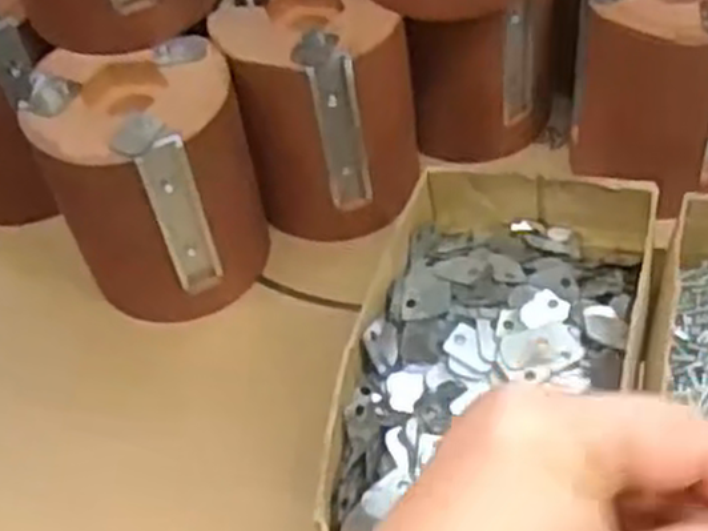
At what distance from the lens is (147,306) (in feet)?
1.523

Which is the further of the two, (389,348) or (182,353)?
(182,353)

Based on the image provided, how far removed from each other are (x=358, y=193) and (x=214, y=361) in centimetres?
9.5

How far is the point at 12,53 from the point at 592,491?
340 millimetres

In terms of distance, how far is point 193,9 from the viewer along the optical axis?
1.407 feet

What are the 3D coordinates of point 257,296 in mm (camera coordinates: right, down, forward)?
(-41, 14, 464)

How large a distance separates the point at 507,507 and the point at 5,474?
0.290 meters

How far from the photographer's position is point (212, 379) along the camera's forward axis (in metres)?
0.444

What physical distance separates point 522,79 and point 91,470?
0.251 metres

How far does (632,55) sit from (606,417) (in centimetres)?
24.5

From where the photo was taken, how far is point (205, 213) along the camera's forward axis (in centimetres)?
43.1

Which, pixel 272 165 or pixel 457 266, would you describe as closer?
pixel 457 266

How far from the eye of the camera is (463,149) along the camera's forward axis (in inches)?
19.66

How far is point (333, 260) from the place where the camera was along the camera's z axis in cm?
49.8

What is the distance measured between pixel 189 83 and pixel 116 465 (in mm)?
154

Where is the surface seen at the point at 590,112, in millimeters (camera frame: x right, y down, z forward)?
(103, -67, 454)

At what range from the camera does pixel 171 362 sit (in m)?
0.454

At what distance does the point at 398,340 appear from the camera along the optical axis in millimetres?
403

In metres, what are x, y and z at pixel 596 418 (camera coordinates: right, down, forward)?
(0.049, 0.031, 0.208)

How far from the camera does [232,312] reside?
46.0cm
